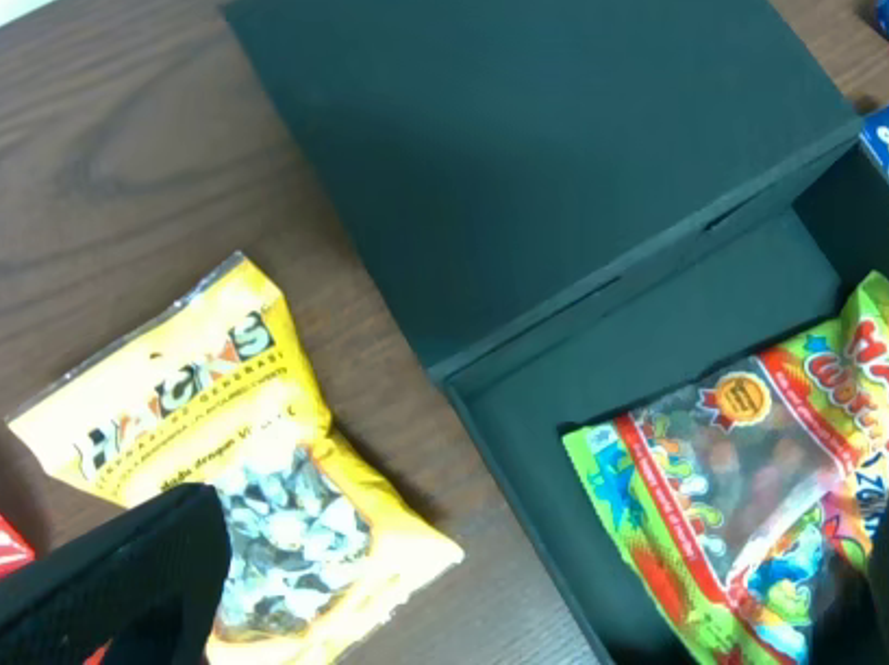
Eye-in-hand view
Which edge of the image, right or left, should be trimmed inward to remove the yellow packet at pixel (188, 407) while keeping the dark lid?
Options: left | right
left
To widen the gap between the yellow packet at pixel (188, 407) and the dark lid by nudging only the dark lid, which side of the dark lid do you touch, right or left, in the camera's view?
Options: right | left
left
